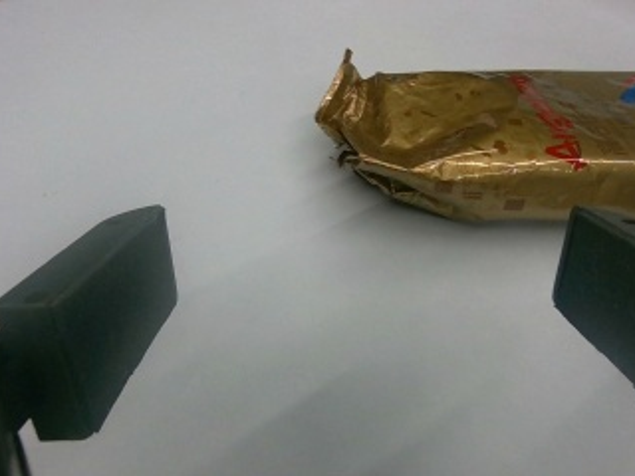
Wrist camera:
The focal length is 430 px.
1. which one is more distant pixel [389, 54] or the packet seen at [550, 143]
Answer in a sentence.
Of pixel [389, 54] and the packet seen at [550, 143], the more distant from the viewpoint is pixel [389, 54].
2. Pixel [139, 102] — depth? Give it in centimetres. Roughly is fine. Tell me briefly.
Pixel [139, 102] has a depth from the camera of 23 cm.
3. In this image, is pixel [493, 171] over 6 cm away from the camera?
yes
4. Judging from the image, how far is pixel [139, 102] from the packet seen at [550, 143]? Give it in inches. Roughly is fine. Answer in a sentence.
As the crow flies, pixel [139, 102] to the packet seen at [550, 143] is 8 in.
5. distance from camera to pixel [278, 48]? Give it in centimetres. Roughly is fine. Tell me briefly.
Pixel [278, 48] lies at roughly 26 cm from the camera.
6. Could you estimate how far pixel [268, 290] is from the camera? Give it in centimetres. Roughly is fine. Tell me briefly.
Measured from the camera, pixel [268, 290] is 15 cm away.
